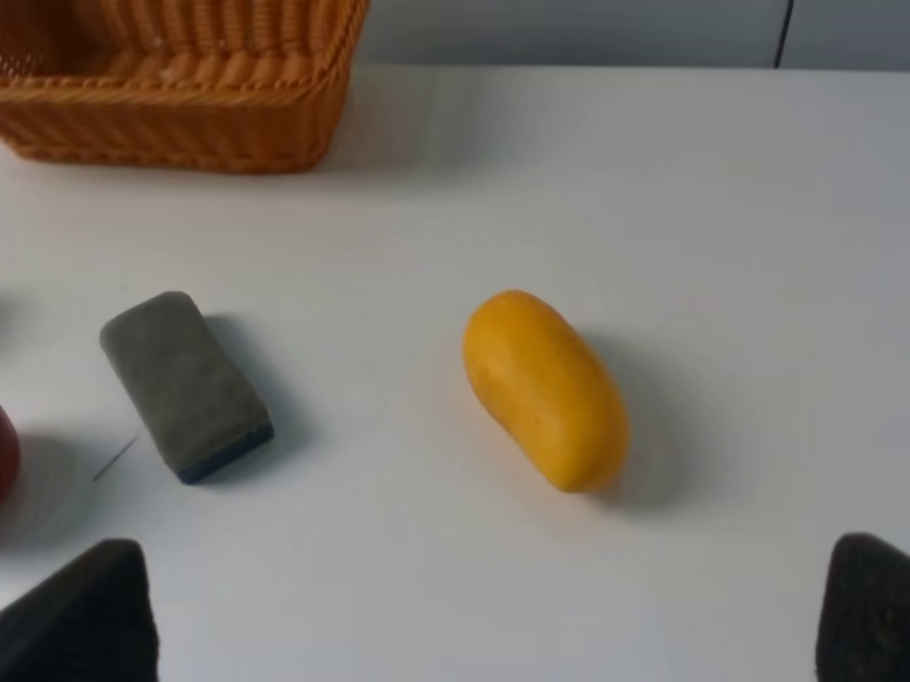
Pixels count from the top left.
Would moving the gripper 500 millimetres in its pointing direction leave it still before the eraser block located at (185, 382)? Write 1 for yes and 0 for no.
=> 0
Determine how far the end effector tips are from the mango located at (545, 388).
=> 27.5 centimetres
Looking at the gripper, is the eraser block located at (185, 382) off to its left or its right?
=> Left
